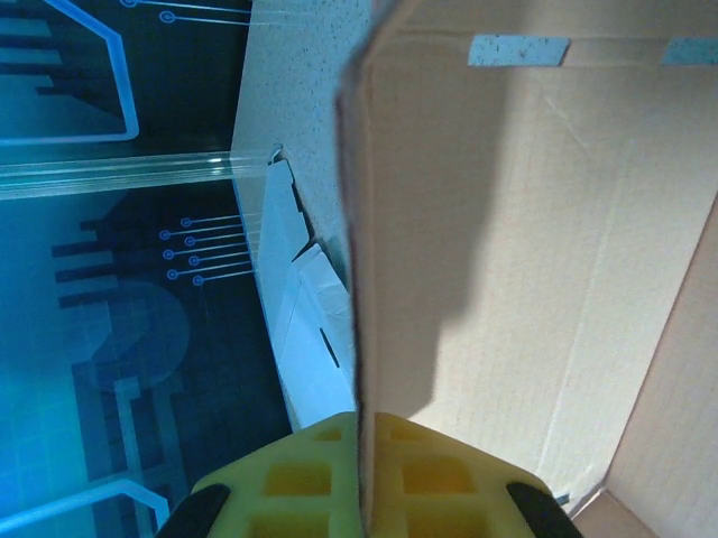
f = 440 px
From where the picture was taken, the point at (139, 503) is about 64.4 cm away.
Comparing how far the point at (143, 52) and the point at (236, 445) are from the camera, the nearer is the point at (143, 52).
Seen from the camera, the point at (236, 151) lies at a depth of 71.4 cm.
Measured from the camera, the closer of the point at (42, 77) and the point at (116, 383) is the point at (42, 77).
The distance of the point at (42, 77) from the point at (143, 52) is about 13.1 cm.
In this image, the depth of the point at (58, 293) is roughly 68.5 cm.
